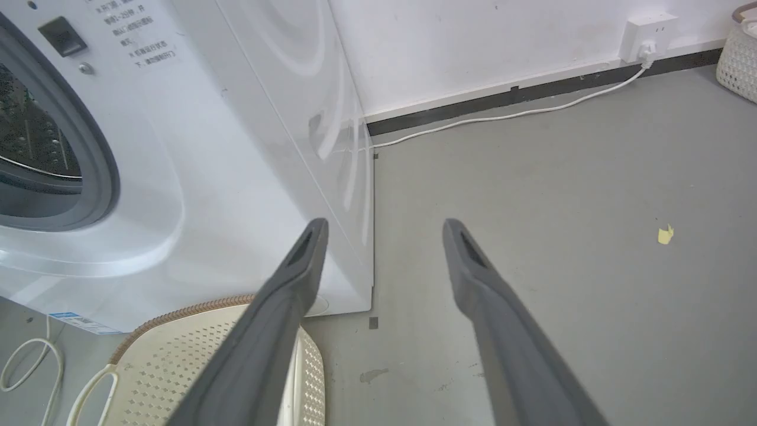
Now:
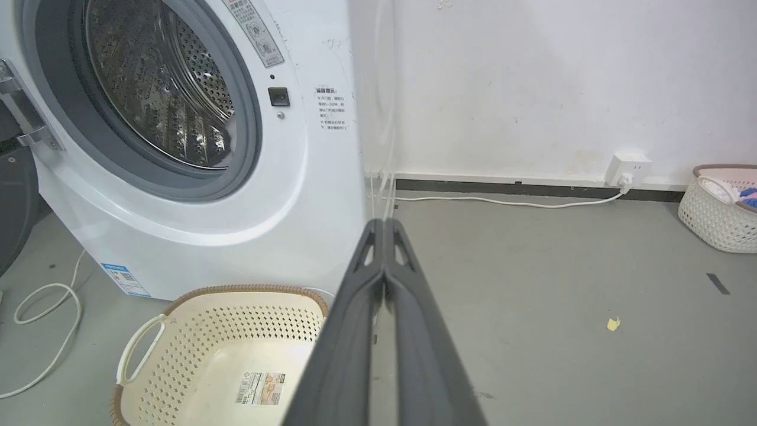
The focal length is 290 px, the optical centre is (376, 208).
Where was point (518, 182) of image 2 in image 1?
[514, 87]
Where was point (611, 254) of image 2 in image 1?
[646, 147]
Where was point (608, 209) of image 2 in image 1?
[630, 93]
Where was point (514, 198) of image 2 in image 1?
[514, 108]
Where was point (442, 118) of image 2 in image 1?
[400, 27]
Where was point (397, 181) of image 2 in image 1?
[369, 126]
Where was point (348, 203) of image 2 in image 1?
[253, 179]
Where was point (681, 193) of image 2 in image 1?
[717, 50]
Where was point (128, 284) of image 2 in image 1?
[91, 327]
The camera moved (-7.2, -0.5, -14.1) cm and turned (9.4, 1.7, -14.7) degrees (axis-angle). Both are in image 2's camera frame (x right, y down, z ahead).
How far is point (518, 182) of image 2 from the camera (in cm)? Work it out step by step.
Same point in image 1: (514, 87)
Lens distortion: small
Corrected for the turn = (514, 87) rotated by (-9.4, -1.7, 14.7) degrees = (517, 175)
Parallax in y = 175 − 182 = -7 px, too small to triangulate
Depth ≈ 90.3 cm
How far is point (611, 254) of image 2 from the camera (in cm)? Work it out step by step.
Same point in image 1: (646, 147)
Lens distortion: too large to triangulate
Depth ≈ 73.9 cm
